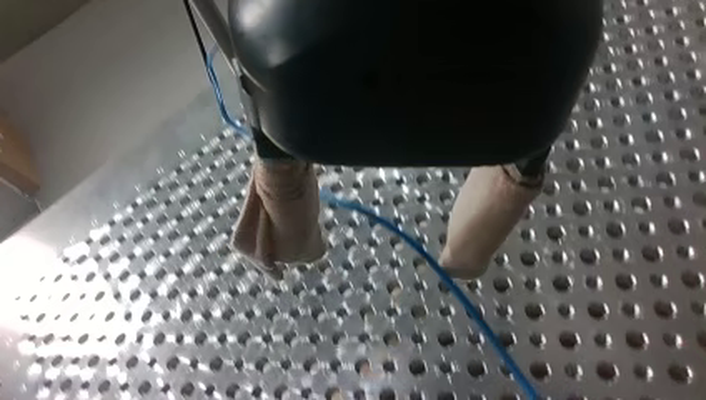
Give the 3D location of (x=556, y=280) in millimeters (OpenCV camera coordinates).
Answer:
(99, 33, 253)

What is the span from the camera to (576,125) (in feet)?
0.975

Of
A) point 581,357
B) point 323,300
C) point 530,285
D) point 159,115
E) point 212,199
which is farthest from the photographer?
point 159,115

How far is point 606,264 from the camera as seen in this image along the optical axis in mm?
250

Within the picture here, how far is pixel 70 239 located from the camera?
37.1 centimetres

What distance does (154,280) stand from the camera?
1.075 ft

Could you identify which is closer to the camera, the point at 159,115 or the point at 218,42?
the point at 218,42

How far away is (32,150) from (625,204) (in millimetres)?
1908

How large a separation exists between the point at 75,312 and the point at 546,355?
0.948ft

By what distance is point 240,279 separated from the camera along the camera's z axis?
309 mm

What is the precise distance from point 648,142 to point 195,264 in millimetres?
277

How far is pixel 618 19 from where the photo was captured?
0.333 metres

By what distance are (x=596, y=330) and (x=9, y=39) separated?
258.8 centimetres

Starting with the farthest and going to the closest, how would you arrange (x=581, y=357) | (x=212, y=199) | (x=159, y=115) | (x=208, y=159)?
(x=159, y=115) → (x=208, y=159) → (x=212, y=199) → (x=581, y=357)

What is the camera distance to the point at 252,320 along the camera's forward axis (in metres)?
0.291

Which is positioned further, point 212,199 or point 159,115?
point 159,115

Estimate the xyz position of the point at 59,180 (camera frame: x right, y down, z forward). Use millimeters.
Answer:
(-930, -108, 1576)

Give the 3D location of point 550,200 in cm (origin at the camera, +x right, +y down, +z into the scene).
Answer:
(10.4, -0.8, 27.6)

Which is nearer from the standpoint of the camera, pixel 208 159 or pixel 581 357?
pixel 581 357

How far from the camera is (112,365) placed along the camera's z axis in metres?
0.302

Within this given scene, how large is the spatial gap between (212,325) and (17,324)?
5.99 inches

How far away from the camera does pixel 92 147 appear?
5.333ft

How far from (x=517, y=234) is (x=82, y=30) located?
91.00 inches
